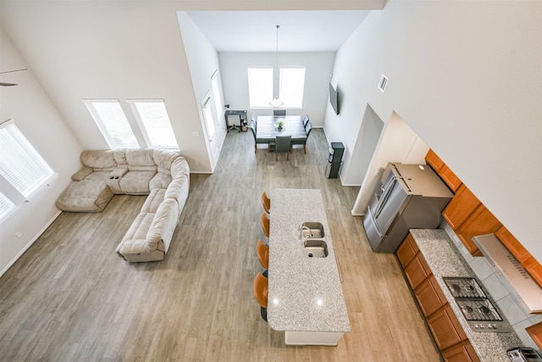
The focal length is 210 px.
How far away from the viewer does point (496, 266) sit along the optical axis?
230 centimetres

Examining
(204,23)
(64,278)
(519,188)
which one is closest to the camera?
(519,188)

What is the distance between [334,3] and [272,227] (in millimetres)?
4075

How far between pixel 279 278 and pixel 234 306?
126 centimetres

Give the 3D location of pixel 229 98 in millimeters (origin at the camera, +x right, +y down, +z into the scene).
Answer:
(-1583, -3166, 8094)

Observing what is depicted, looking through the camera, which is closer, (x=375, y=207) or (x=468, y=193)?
(x=468, y=193)

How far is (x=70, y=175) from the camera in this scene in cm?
551

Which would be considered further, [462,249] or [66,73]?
[66,73]

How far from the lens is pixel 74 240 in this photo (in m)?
4.60

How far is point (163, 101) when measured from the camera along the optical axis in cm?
500

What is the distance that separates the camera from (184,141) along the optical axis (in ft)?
18.6

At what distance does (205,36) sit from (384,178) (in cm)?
565

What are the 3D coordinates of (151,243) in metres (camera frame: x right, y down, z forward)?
(-2.18, 1.14, 3.82)

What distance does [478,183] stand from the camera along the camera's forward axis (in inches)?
77.8

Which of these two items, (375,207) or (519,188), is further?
(375,207)

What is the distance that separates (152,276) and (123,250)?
721mm

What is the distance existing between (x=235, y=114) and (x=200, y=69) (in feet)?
9.18

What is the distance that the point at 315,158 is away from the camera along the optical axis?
695 centimetres

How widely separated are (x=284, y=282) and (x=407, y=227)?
241cm

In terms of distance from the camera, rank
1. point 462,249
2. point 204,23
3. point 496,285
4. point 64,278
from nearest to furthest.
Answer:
point 496,285, point 462,249, point 64,278, point 204,23

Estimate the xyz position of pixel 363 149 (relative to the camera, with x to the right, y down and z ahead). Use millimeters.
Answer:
(2232, -754, 5055)

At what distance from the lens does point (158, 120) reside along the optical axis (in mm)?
5445

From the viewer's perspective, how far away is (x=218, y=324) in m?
3.40
